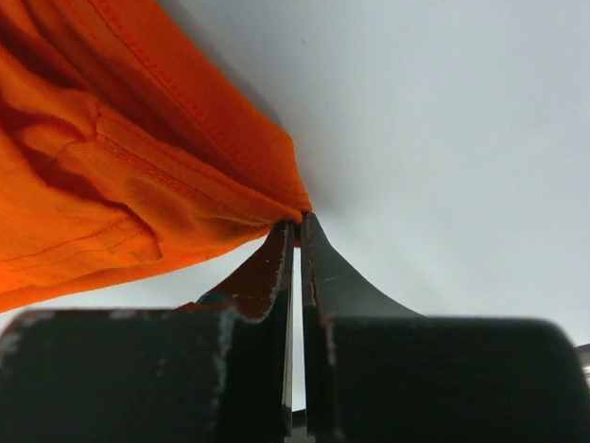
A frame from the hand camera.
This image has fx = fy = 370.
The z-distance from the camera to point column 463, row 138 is 14.9 cm.
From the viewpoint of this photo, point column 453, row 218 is 17.2 cm away.
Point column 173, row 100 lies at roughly 13.2 cm from the camera.
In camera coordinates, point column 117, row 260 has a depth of 16.8 cm.
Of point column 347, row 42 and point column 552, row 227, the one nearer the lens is point column 347, row 42.
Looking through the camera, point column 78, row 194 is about 14.9 cm away.
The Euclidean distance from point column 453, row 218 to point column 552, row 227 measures 5.3 cm.
